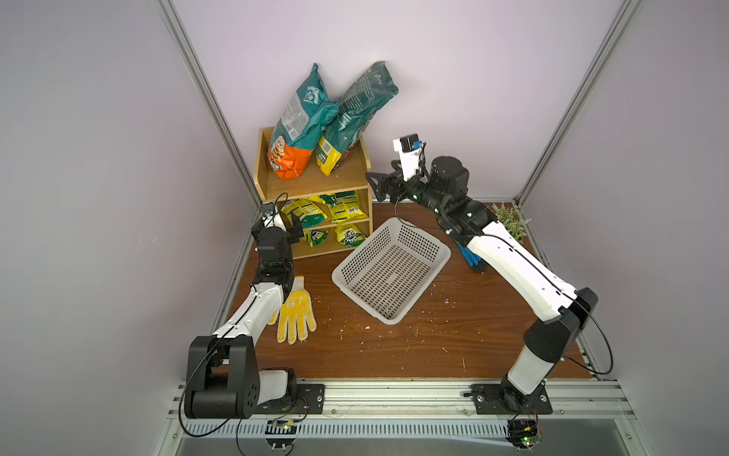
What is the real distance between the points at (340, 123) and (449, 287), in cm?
64.9
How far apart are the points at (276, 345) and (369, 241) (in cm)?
44.2
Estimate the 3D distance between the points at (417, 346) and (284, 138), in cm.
72.4
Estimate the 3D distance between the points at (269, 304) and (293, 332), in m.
0.345
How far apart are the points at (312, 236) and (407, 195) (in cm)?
51.9
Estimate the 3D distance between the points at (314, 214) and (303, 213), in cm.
4.1
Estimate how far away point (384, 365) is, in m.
0.808
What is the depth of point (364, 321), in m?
0.893
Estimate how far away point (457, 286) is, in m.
0.978
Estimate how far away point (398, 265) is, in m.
1.018
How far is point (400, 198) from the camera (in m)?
0.626
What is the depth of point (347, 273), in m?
0.938
